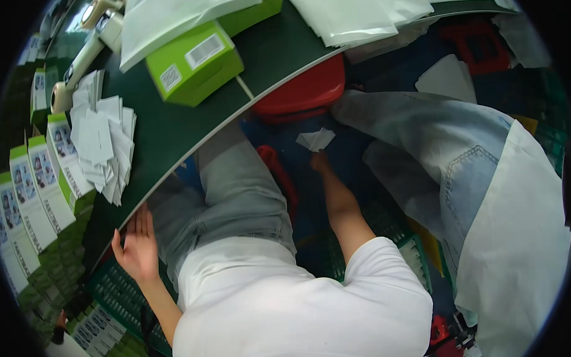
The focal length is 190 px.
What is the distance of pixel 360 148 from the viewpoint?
0.890m

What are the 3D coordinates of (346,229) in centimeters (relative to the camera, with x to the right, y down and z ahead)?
(11.5, 9.4, 33.8)

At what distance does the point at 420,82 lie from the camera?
28.88 inches

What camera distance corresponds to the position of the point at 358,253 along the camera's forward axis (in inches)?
10.45

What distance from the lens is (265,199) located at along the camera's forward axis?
399 millimetres

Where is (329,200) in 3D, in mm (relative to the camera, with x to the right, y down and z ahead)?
(108, 55, 463)

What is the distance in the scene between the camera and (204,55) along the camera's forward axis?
0.103 meters

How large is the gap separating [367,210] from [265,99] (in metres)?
0.789

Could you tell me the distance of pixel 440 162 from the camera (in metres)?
0.232

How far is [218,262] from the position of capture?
0.284 m

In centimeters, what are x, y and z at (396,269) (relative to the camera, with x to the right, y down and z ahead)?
(14.1, 11.4, 19.3)

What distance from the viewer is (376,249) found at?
247 millimetres

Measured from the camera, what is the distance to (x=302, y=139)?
0.899 meters
